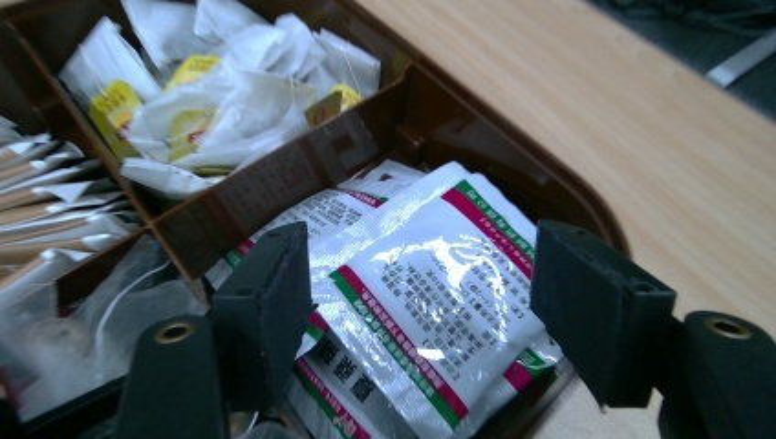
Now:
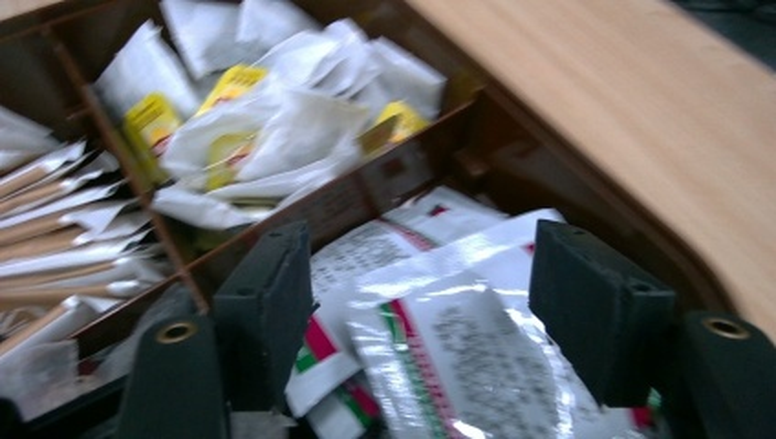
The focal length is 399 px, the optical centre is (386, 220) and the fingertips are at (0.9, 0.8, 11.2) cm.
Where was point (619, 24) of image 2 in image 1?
[543, 20]
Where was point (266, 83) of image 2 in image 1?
[220, 67]
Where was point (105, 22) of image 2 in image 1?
[65, 20]
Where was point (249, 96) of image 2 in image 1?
[206, 78]
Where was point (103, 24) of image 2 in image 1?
[63, 21]
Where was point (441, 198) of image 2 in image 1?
[388, 169]
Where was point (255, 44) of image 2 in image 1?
[210, 37]
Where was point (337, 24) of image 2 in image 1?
[284, 19]
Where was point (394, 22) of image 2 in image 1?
[336, 17]
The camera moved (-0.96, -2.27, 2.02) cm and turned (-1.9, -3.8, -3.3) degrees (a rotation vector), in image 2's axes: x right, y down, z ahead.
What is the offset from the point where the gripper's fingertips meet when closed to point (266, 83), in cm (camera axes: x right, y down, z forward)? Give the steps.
Match in image 1: (220, 67)
Lens distortion: small
With the camera's turn undone = (220, 67) rotated by (1.9, 3.8, 3.3) degrees = (257, 47)
Disparity in y = 47 − 83 = -36 px
Pixels from centre = 47 − 220 = -173 px
Depth = (focal length × move down − pixels from centre × move ahead) / disparity = (399 × (-2.27) − (-173) × 2.02) / (-36) = (-905.73 − (-349.46)) / (-36) = -556.27 / (-36) = 15.5 cm
Right of the camera = (x − centre x) × depth / focal length = (266 − 386) × 15.5 / 399 = -4.7 cm
Down from the camera = (y − centre y) × depth / focal length = (83 − 220) × 15.5 / 399 = -5.3 cm
From the fingertips = (right, down, depth) − fingertips = (-4.7, -5.3, 15.5) − (0.9, 0.8, 11.2) = (-5.6, -6.1, 4.3) cm
Between the fingers? no
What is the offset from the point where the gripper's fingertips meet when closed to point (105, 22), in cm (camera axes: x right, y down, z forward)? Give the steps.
Match in image 1: (65, 20)
Lens distortion: small
With the camera's turn undone = (65, 20) rotated by (1.9, 3.8, 3.3) degrees = (113, -4)
Disparity in y = -4 − 22 = -26 px
Pixels from centre = -4 − 220 = -224 px
Depth = (focal length × move down − pixels from centre × move ahead) / disparity = (399 × (-2.27) − (-224) × 2.02) / (-26) = (-905.73 − (-452.48)) / (-26) = -453.25 / (-26) = 17.4 cm
Right of the camera ≈ -12.4 cm
Down from the camera ≈ -8.7 cm
From the fingertips = (right, down, depth) − fingertips = (-12.4, -8.7, 17.4) − (0.9, 0.8, 11.2) = (-13.3, -9.5, 6.2) cm
Between the fingers? no
